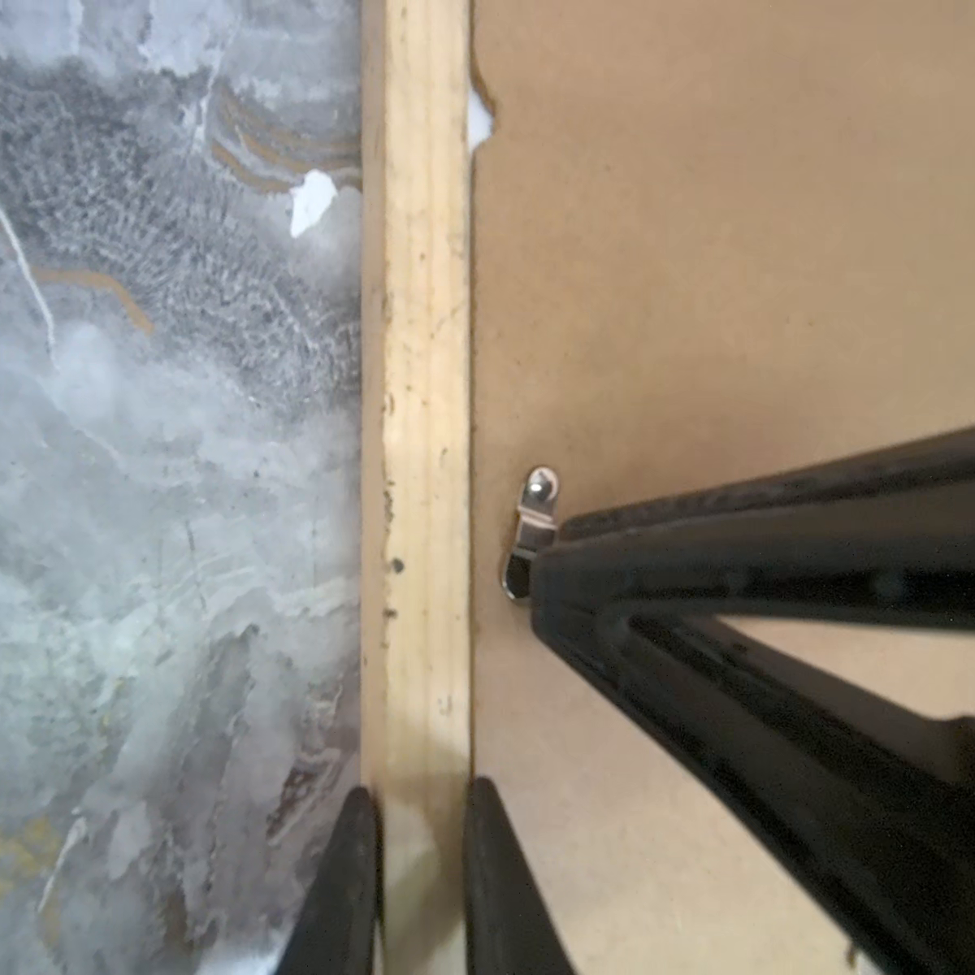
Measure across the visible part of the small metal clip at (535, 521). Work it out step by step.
True size ≈ 2.5 cm
Edges: (519, 600), (547, 467)
Size in the image = √((547 − 519)² + (600 − 467)²) = 136 px
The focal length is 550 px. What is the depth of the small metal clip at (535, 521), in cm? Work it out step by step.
Distance from the camera = focal length × true size ÷ size in the image = 550 × 2.5 ÷ 136 = 10.1 cm
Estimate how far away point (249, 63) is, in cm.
10.1
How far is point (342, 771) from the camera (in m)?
0.10
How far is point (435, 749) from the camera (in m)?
0.09
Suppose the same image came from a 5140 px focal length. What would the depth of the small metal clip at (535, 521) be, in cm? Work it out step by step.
Distance from the camera = focal length × true size ÷ size in the image = 5140 × 2.5 ÷ 136 = 94.5 cm
